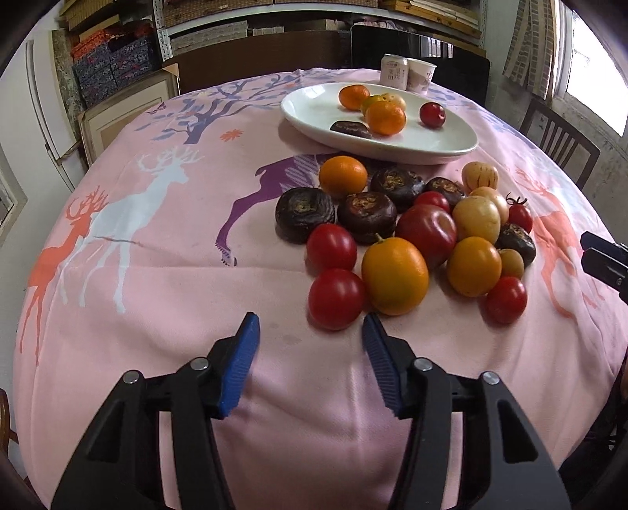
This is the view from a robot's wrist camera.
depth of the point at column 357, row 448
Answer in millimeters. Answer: Approximately 84 mm.
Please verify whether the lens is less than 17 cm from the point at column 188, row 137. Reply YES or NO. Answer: NO.
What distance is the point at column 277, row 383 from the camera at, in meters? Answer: Approximately 0.107 m.
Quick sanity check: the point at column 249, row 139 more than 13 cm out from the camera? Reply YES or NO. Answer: YES.
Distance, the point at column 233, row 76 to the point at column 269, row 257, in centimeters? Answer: Approximately 120.9 cm.
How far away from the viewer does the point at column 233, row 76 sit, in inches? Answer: Approximately 35.1 in.
